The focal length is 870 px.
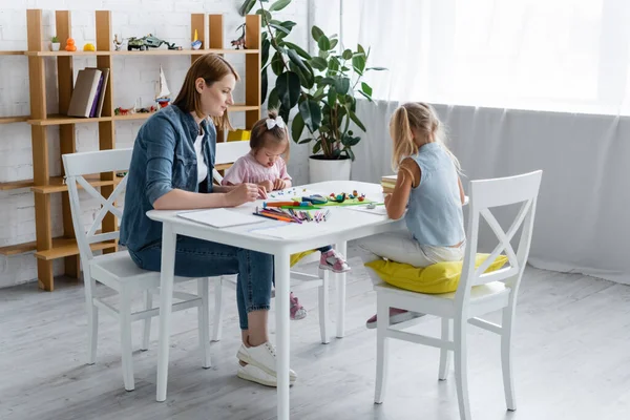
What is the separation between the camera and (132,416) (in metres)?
2.73

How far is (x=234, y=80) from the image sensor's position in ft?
9.64

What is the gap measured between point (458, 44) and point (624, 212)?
133cm

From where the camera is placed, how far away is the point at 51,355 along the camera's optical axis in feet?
10.8

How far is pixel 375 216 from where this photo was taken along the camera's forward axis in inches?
108

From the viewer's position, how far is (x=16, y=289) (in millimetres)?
4223

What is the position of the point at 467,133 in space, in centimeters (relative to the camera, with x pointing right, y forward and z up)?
(88, 499, 44)

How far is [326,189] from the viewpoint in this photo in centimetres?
324

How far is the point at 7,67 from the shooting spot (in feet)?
13.5

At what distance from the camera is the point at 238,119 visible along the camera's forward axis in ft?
17.4

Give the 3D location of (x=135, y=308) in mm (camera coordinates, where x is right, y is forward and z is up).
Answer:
(-798, 3873, -438)

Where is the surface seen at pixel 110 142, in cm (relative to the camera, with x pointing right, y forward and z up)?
(-102, 433, 34)

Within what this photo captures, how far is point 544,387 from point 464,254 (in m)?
0.76

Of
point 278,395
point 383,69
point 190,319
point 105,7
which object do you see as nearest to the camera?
point 278,395

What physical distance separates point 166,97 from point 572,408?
8.72 ft

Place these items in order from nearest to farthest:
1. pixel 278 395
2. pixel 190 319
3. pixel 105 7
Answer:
pixel 278 395, pixel 190 319, pixel 105 7

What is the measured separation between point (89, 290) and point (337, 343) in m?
0.98

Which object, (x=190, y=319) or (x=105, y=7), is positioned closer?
(x=190, y=319)

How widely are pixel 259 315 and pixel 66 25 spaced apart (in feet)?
6.75

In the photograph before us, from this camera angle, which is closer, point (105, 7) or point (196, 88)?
point (196, 88)

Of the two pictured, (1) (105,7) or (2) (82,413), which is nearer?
(2) (82,413)

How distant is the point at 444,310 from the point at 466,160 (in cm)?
255

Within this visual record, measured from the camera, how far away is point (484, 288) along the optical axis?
272 cm
